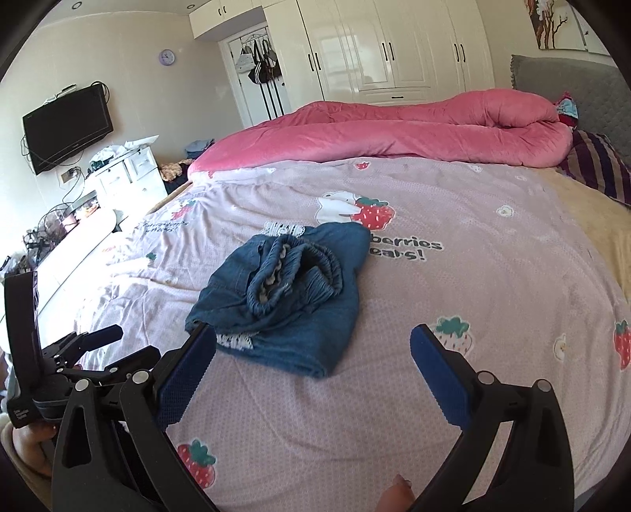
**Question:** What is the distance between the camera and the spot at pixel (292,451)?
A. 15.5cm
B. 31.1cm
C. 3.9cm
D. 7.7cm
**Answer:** A.

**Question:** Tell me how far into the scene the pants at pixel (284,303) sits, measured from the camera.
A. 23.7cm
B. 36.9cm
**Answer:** A.

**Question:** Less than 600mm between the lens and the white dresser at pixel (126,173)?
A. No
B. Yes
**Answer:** A.

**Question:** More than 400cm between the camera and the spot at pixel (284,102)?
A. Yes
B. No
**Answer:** B.

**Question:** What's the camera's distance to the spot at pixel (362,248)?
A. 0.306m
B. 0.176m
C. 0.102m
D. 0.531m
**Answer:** A.

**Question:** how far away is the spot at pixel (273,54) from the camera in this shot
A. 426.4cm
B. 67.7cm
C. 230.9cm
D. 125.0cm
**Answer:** C.

